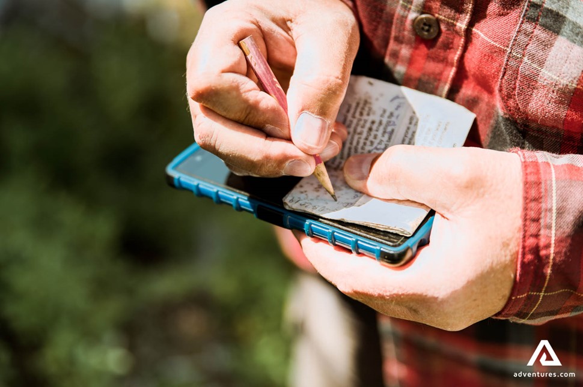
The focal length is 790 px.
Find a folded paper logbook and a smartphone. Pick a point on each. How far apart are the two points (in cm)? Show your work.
Folded paper logbook: pixel (374, 135), depth ~ 44.5 cm
Smartphone: pixel (272, 208), depth ~ 43.5 cm
Offset in the image plane ~ 7.0 cm
Depth offset = 44.5 - 43.5 = 1.0 cm
Total distance = sqrt(offset in the image plane**2 + depth offset**2) = sqrt(7.0**2 + 1.0**2) = 7.1 cm
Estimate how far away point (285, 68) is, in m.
0.451
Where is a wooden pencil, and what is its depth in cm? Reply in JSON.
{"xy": [279, 97], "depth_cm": 42.2}
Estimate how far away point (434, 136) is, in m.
0.432
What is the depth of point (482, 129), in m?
0.428
